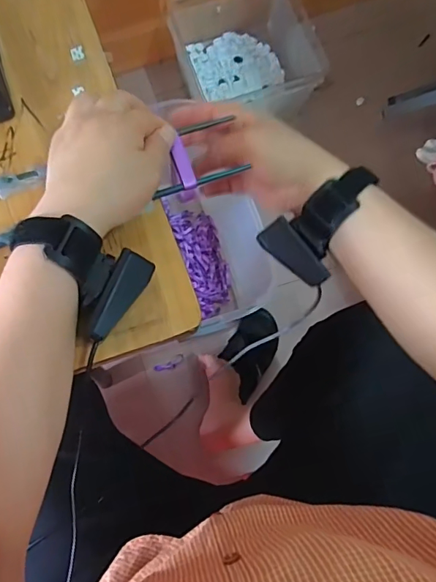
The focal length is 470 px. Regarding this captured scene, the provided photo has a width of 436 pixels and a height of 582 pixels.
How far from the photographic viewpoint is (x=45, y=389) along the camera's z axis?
0.956 feet

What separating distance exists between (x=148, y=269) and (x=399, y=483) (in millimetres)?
452

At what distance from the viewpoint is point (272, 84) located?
4.250ft

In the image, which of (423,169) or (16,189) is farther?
(423,169)

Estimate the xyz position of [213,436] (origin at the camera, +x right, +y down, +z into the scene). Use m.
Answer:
(-0.009, 0.294, 0.931)

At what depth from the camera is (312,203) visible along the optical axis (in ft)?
1.43

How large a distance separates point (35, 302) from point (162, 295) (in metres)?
0.10

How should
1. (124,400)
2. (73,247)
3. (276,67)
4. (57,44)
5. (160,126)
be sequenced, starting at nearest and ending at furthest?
(73,247)
(160,126)
(57,44)
(124,400)
(276,67)

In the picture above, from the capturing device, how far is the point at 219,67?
1292mm

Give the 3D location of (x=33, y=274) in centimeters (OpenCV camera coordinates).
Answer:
(-11.7, -1.0, 28.9)

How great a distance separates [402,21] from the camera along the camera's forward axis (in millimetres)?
1398

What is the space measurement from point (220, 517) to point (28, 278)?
253mm

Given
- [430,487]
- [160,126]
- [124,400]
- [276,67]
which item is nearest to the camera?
[160,126]

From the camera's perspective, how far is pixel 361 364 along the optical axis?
2.139 ft

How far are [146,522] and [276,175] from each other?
37.9 cm

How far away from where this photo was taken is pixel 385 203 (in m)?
0.40

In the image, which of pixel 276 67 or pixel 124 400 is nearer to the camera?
pixel 124 400

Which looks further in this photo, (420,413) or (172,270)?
(420,413)

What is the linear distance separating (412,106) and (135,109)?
3.550ft

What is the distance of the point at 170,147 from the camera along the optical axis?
0.40m

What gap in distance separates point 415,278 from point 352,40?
1.28 m

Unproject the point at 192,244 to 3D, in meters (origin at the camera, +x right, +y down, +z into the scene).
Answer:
(-0.065, -0.105, 1.123)

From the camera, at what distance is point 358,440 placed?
2.133 feet
